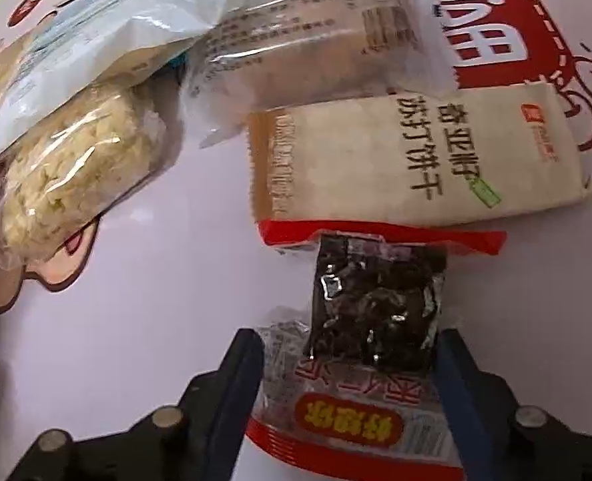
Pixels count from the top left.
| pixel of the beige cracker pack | (412, 159) |
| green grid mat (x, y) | not in frame |
